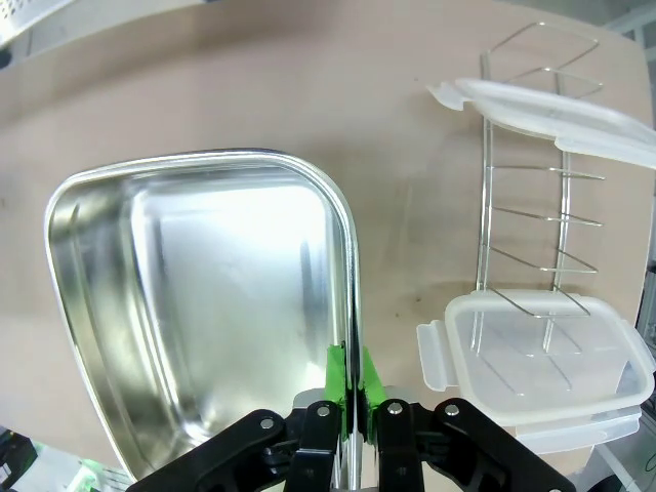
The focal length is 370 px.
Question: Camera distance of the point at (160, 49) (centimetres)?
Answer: 31.2

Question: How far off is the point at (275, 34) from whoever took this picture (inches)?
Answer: 12.0

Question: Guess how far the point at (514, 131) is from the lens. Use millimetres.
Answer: 311

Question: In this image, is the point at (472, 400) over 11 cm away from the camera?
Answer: yep

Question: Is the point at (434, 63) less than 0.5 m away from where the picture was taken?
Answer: yep

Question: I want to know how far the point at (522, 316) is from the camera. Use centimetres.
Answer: 34.9

